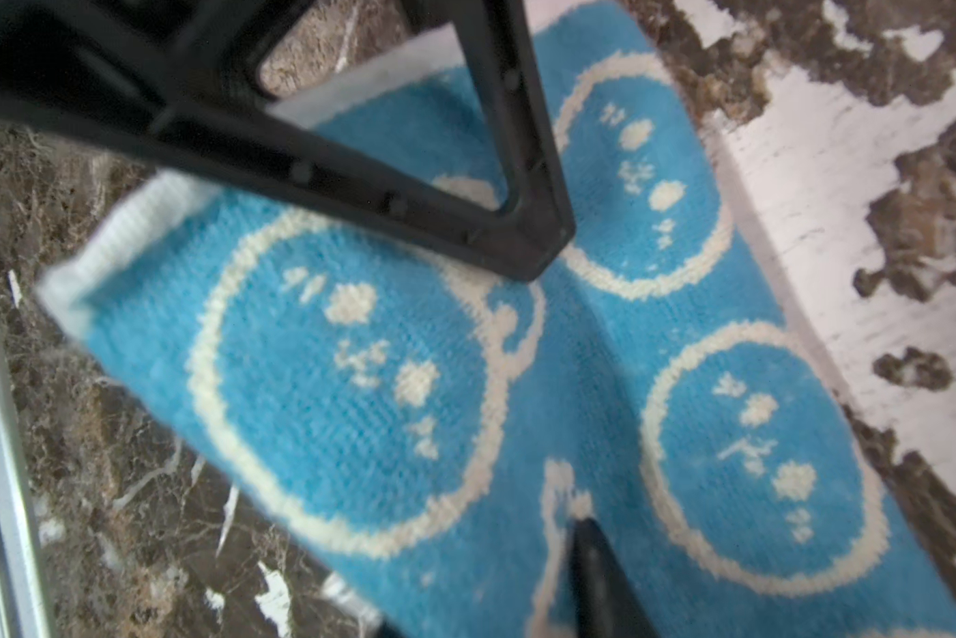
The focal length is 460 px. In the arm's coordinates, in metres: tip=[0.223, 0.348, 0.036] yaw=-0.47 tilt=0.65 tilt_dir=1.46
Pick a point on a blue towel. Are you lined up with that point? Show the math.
Blue towel: at (430, 408)
Spot straight below the gripper: (507, 544)
Gap right in the image ≈ -0.004 m
Gap up in the image ≈ 0.028 m
Image right, in the arm's axes = (cos(yaw), sin(yaw)) = (cos(-0.47), sin(-0.47)) = (0.892, -0.453)
Image up, in the arm's axes = (-sin(yaw), cos(yaw)) = (0.453, 0.892)
Move = gap right × image right + gap up × image up = -0.004 × (0.892, -0.453) + 0.028 × (0.453, 0.892) = (0.009, 0.027) m
New position = tip + move = (0.223, 0.348) + (0.009, 0.027) = (0.232, 0.375) m
Distance to move = √(0.009² + 0.027²) = 0.028 m
Lined up (within 0.02 m)? 0.028 ≥ 0.02, so no
